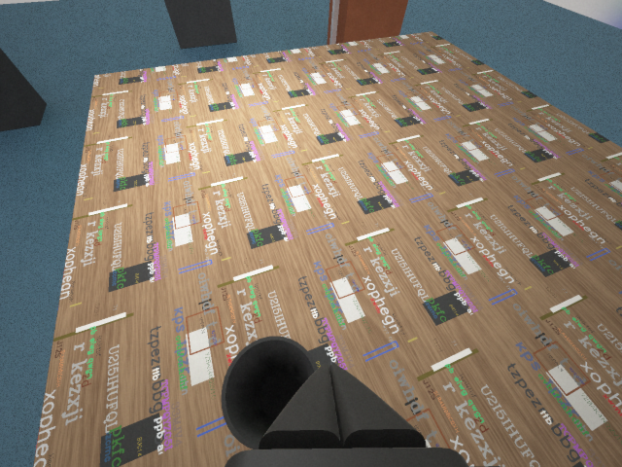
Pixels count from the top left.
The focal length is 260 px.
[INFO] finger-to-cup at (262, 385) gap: 0.173 m
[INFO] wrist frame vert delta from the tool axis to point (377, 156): up: 0.174 m
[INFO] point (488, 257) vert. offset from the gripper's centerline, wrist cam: up: 0.008 m
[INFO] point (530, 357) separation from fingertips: 0.304 m
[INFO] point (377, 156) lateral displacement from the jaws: right: 0.121 m
